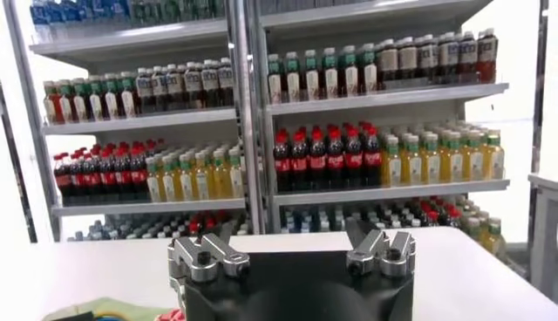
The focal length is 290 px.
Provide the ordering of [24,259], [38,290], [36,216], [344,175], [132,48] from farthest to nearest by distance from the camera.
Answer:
[36,216] > [132,48] > [344,175] > [24,259] > [38,290]

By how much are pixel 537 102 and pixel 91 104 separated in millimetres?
1658

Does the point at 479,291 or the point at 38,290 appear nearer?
the point at 479,291

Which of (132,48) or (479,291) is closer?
(479,291)

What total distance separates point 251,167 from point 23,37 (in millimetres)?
1846

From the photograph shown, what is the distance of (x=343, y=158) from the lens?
1.13 metres

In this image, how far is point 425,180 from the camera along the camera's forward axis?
1.10 meters

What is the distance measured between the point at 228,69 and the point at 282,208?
0.67 meters

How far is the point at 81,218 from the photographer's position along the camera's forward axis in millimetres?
2030

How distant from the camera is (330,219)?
125.9 cm

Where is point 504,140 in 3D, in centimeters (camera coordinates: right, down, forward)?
(107.6, -11.1, 138.6)

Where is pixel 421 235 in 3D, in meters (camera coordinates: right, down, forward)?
(0.272, 0.139, 0.561)

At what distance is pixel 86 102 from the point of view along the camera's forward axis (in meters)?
1.23

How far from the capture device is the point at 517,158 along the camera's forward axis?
139.9 cm

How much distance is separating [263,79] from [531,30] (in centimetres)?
132.4

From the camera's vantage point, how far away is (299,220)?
1302 mm

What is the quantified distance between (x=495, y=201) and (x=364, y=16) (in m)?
1.12

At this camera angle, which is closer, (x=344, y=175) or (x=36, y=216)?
(x=344, y=175)

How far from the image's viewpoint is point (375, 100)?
1.08 meters

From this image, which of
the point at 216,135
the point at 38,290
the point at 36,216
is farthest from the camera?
the point at 36,216

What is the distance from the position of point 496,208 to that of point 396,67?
0.92 m

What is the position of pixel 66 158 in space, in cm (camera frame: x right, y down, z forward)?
(-96.3, -2.5, 128.0)

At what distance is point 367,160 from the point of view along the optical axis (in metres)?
1.11
